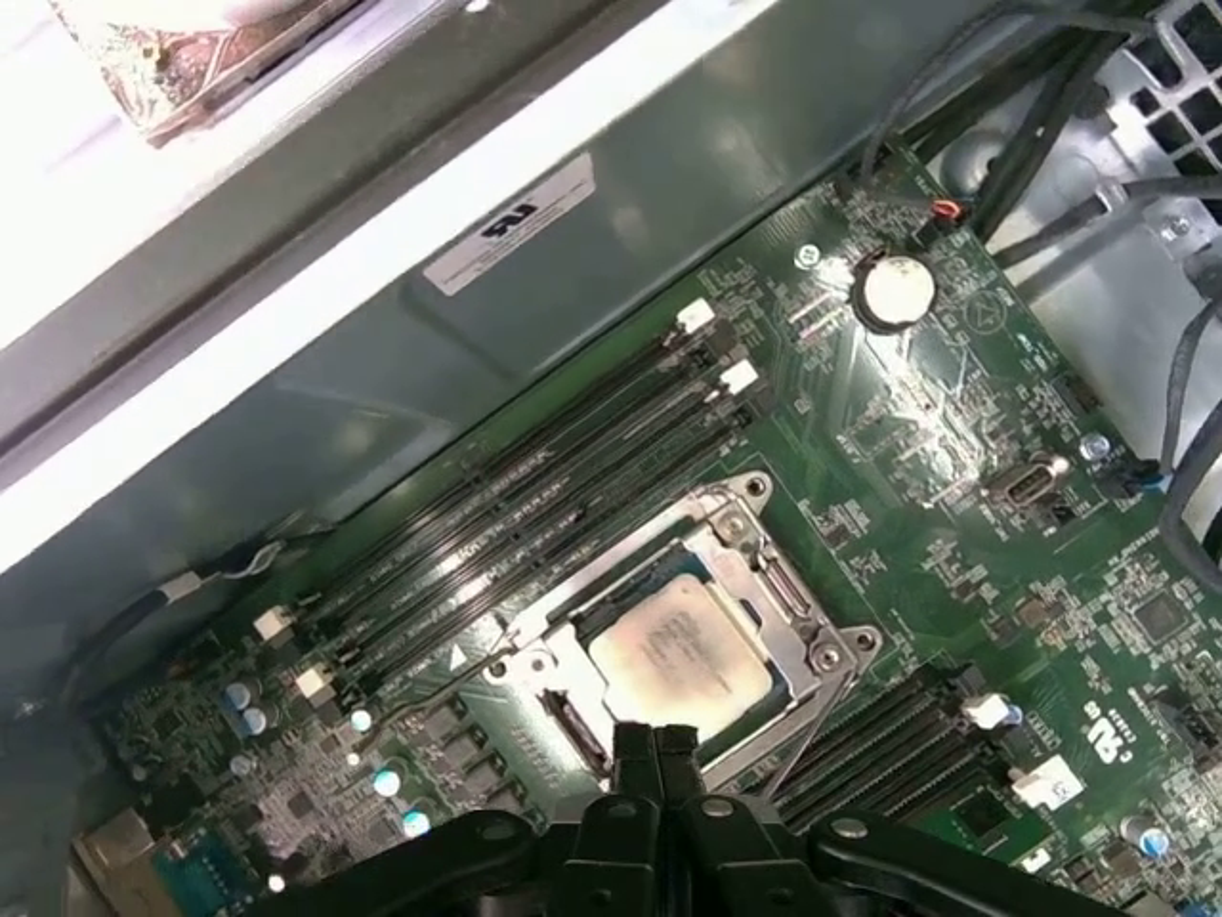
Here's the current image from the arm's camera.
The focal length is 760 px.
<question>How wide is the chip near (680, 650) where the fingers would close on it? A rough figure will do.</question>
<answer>~4 centimeters.</answer>
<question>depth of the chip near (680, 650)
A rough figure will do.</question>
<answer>~22 centimeters.</answer>
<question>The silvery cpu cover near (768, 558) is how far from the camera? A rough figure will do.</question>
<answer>~22 centimeters.</answer>
